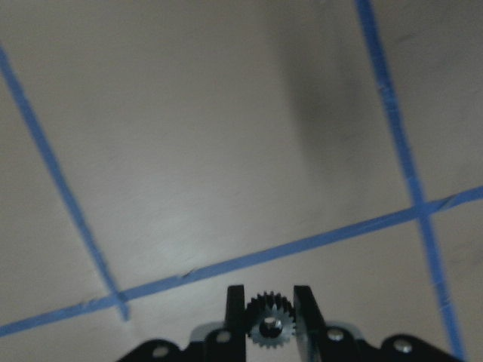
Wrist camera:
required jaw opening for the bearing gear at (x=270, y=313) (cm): 2
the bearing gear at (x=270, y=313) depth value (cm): 14
